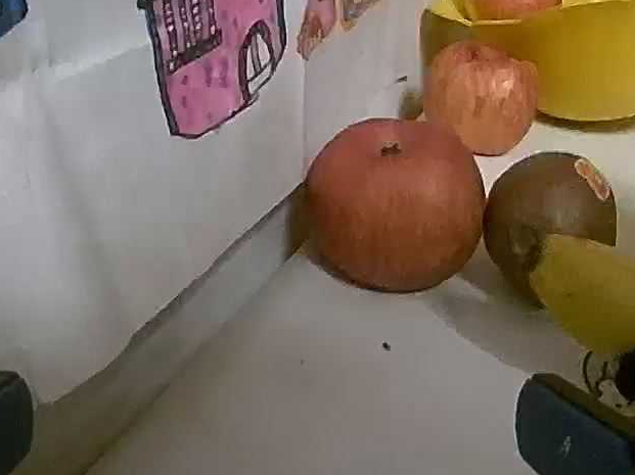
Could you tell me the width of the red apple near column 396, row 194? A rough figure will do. 6 centimetres
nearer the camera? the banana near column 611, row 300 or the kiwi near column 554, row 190 the banana
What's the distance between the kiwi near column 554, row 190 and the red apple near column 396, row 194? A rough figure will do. 6 centimetres
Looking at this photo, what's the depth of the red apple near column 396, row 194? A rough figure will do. 26 centimetres
